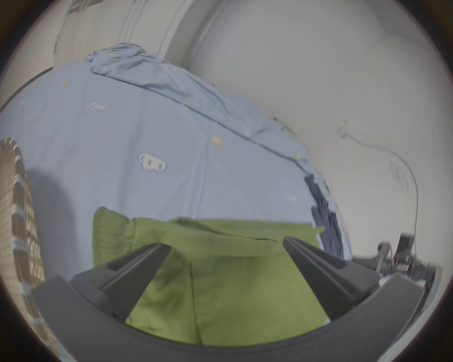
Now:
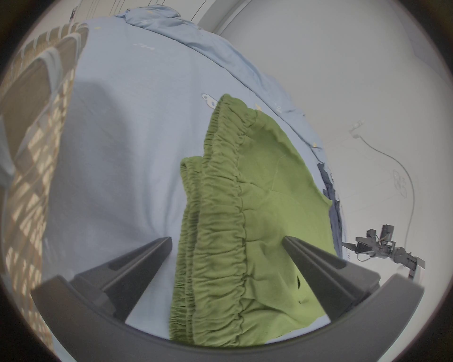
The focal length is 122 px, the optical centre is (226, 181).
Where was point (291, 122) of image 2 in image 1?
[265, 142]
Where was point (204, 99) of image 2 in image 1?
[139, 161]
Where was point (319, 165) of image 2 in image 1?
[306, 178]
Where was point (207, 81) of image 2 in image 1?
[150, 134]
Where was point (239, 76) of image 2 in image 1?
[199, 109]
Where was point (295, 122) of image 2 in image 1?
[270, 141]
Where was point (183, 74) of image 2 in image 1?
[124, 135]
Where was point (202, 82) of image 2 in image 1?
[144, 137]
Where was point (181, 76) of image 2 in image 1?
[121, 139]
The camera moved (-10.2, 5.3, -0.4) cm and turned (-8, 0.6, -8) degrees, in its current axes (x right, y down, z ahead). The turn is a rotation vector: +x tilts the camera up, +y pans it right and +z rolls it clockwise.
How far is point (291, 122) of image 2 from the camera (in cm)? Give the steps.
Same point in image 1: (265, 142)
Lens distortion: too large to triangulate
Depth ≈ 47.3 cm
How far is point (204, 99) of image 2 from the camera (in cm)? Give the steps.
Same point in image 1: (139, 161)
Lens distortion: too large to triangulate
Depth ≈ 16.8 cm
